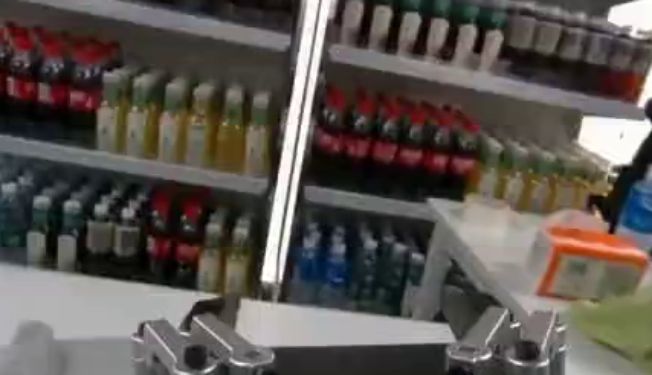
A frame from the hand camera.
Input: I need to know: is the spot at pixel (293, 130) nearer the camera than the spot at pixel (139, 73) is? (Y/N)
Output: Y.
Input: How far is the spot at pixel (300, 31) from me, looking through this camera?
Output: 1.10 m.
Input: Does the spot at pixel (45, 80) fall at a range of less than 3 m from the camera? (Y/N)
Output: Y.
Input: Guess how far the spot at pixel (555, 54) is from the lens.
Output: 1.29 m.
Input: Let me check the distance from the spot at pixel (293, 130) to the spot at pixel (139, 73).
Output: 0.49 m.
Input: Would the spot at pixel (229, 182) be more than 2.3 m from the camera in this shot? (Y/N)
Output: N.
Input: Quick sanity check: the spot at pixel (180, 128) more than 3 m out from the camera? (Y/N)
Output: N.
